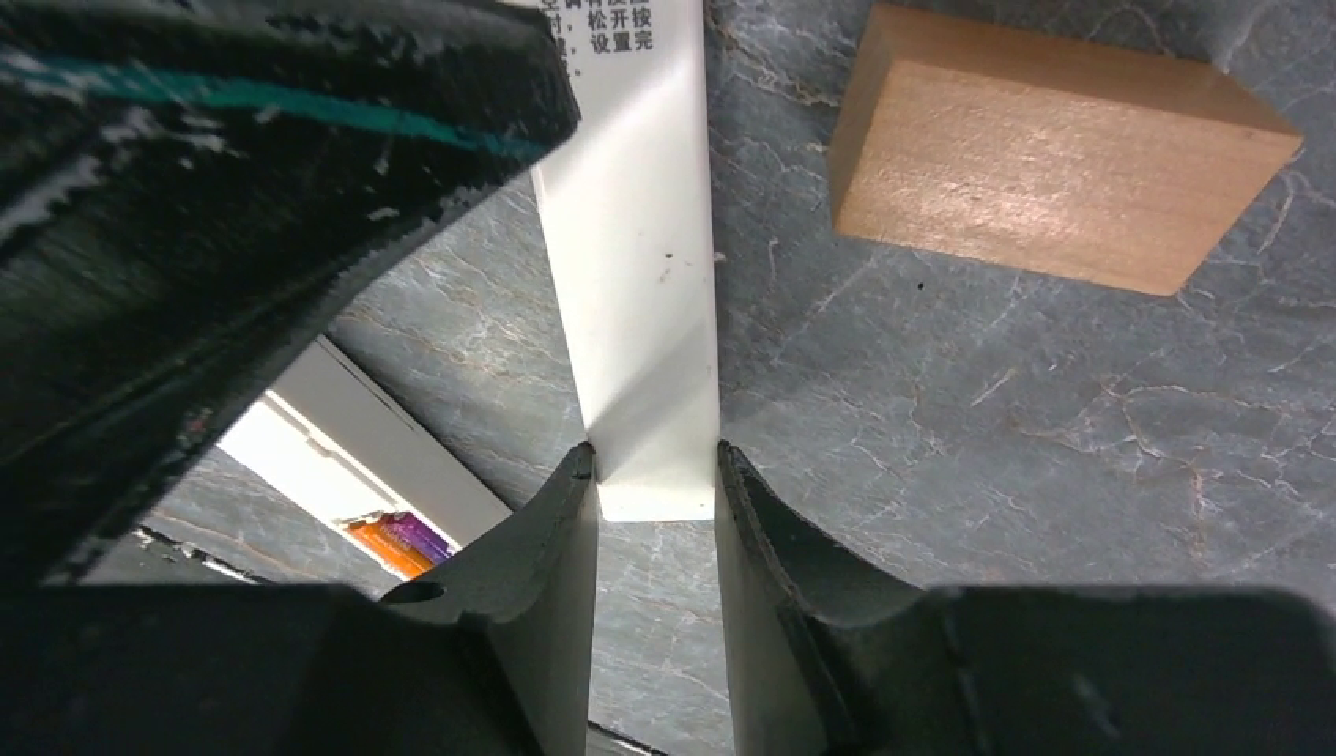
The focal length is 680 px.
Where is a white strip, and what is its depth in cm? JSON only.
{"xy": [624, 181], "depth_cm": 11.0}
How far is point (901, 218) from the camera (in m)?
0.093
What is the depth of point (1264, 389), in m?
0.135
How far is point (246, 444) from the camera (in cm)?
15.1
